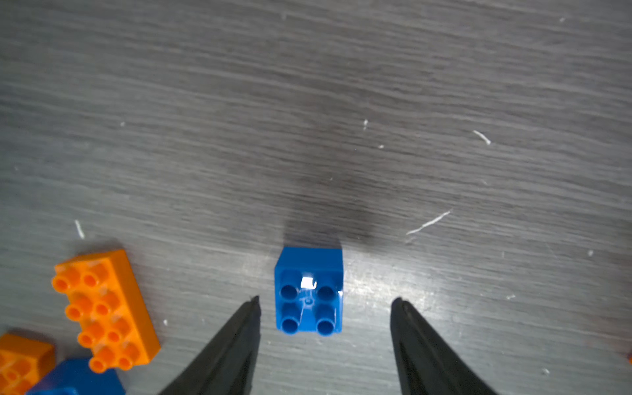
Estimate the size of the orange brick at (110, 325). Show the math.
Actual span ≈ 6.4 cm
Edge pixels: (83, 255), (127, 369)
Span in the image = √((127 - 83)² + (369 - 255)²) = 122 px
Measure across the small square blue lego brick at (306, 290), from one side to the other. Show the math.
Actual span ≈ 2.9 cm
Edge pixels: (275, 290), (342, 292)
Span in the image = √((342 - 275)² + (292 - 290)²) = 67 px
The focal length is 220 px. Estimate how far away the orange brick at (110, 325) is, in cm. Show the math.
Distance from the camera = focal length × actual span / span in the image = 220 × 6.4 / 122 = 11.5 cm
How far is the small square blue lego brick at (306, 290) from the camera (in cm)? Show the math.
Distance from the camera = focal length × actual span / span in the image = 220 × 2.9 / 67 = 9.5 cm
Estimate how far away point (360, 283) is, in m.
0.12
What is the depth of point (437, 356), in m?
0.06
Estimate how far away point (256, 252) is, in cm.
11.7
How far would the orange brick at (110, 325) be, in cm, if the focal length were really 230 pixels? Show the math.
Distance from the camera = focal length × actual span / span in the image = 230 × 6.4 / 122 = 12.1 cm
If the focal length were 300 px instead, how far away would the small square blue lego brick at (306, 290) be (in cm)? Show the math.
Distance from the camera = focal length × actual span / span in the image = 300 × 2.9 / 67 = 13.0 cm
